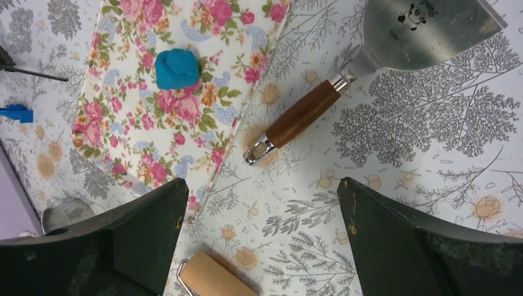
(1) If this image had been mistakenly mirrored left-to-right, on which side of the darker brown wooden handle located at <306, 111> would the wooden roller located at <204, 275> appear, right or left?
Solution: Right.
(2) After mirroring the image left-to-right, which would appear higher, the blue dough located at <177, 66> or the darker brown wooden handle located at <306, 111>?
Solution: The blue dough.
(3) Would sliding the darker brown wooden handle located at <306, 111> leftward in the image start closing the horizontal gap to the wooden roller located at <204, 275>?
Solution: Yes.
